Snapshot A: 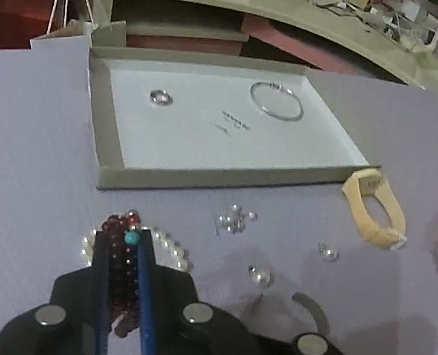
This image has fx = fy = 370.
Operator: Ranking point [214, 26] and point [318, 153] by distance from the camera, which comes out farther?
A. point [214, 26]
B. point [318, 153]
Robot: A
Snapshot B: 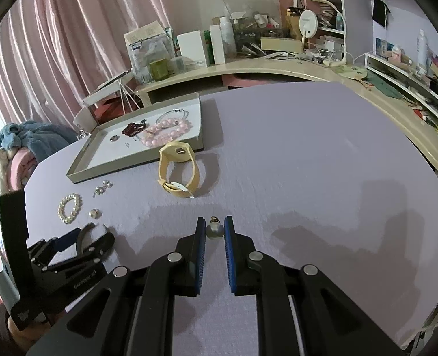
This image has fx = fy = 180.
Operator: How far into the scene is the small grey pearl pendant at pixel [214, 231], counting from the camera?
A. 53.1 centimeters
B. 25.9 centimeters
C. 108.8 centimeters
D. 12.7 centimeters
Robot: D
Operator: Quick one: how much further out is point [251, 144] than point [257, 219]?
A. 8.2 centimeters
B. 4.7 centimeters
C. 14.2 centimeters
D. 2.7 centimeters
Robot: A
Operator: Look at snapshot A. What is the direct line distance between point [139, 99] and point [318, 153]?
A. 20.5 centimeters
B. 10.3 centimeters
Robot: A
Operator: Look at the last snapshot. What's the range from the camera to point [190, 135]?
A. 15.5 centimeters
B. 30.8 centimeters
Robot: B
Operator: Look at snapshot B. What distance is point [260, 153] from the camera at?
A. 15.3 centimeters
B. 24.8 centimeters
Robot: B
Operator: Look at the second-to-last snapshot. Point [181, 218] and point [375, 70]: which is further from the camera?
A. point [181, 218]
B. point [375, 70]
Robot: B
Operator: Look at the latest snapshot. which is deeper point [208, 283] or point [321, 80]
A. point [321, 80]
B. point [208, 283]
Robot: A
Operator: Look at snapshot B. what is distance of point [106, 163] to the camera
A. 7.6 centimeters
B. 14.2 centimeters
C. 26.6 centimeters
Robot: C
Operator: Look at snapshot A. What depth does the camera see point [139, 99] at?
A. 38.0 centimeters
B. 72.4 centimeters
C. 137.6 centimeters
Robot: A
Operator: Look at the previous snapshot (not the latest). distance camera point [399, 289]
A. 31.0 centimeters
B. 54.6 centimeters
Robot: A
